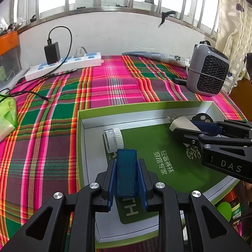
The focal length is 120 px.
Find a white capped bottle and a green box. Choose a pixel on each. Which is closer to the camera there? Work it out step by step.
White capped bottle: pixel (113, 139), depth ~ 12.6 cm
Green box: pixel (118, 111), depth ~ 15.2 cm
Compare the depths: 12.6 < 15.2
Answer: white capped bottle
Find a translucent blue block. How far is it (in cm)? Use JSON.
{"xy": [126, 172], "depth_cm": 11.2}
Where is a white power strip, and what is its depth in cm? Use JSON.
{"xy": [64, 65], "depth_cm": 27.0}
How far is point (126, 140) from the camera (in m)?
0.15
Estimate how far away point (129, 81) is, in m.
0.24
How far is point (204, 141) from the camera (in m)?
0.10
